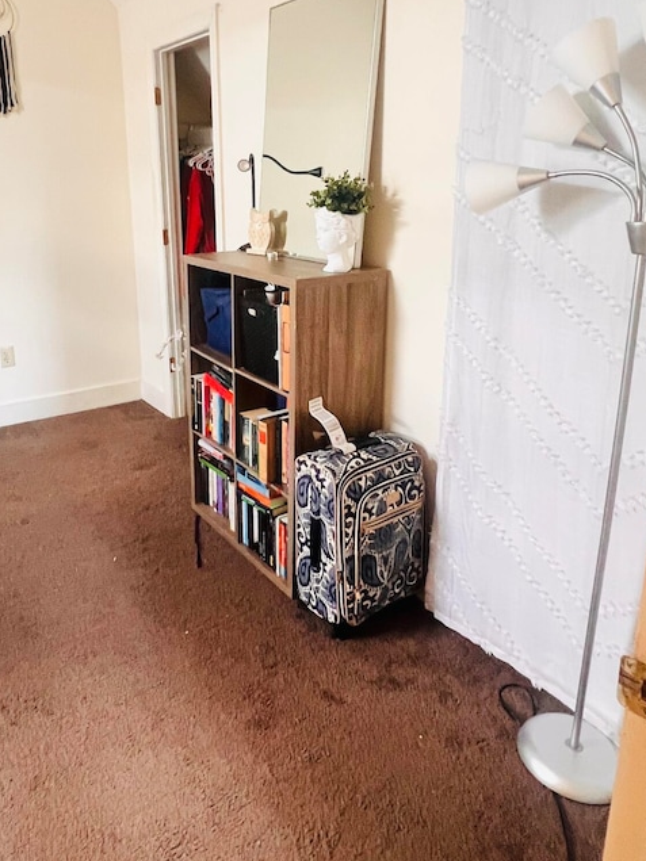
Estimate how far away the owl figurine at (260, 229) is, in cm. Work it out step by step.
Edge pixels: (262, 211), (258, 255)
Real size ≈ 16.6 cm
Size in pixels = √((262 − 258)² + (255 − 211)²) = 44 px
Focal length ≈ 650 px
Depth = focal length × real size / size in pixels = 650 × 16.6 / 44 = 245.2 cm
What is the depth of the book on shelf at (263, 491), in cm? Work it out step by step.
Edge pixels: (236, 476), (286, 506)
Real size ≈ 20.1 cm
Size in pixels = √((286 − 236)² + (506 − 476)²) = 58 px
Depth = focal length × real size / size in pixels = 650 × 20.1 / 58 = 225.3 cm
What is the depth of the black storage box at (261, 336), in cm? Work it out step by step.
Edge pixels: (258, 285), (258, 378)
Real size ≈ 31.0 cm
Size in pixels = 378 − 285 = 93 px
Depth = focal length × real size / size in pixels = 650 × 31.0 / 93 = 216.7 cm
